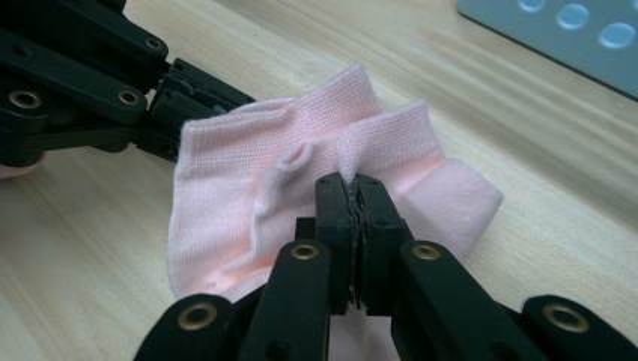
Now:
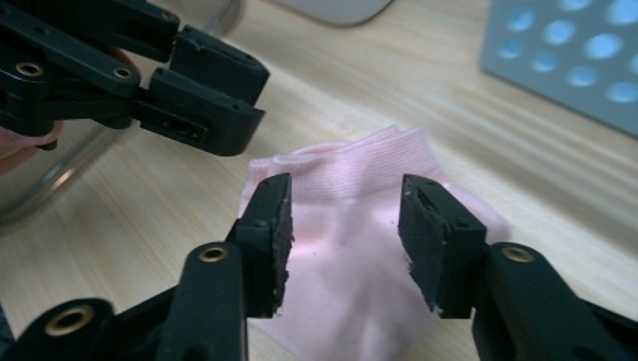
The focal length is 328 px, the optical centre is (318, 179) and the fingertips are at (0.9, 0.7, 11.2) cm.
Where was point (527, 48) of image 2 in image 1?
out of view
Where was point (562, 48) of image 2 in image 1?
out of view
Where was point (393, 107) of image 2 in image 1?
[359, 55]
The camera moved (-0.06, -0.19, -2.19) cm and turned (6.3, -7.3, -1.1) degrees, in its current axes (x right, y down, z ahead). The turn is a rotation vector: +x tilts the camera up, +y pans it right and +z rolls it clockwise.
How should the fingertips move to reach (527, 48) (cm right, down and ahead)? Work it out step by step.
Same point in image 1: out of view, so can't triangulate
Depth by eye ≈ 13.8 cm
Right of the camera = (x - centre x) · depth / focal length = (527 - 318) · 13.8 / 328 = 8.8 cm
Down from the camera = (y - centre y) · depth / focal length = (48 - 179) · 13.8 / 328 = -5.5 cm
From the fingertips = (right, down, depth) - fingertips = (8.8, -5.5, 13.8) - (0.9, 0.7, 11.2) = (7.9, -6.2, 2.6) cm
Would the fingertips close on that exact spot? no
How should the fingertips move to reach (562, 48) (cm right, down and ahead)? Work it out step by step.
Same point in image 1: out of view, so can't triangulate
Depth by eye ≈ 12.7 cm
Right of the camera = (x - centre x) · depth / focal length = (562 - 318) · 12.7 / 328 = 9.4 cm
Down from the camera = (y - centre y) · depth / focal length = (48 - 179) · 12.7 / 328 = -5.1 cm
From the fingertips = (right, down, depth) - fingertips = (9.4, -5.1, 12.7) - (0.9, 0.7, 11.2) = (8.5, -5.8, 1.5) cm
Would the fingertips close on that exact spot? no
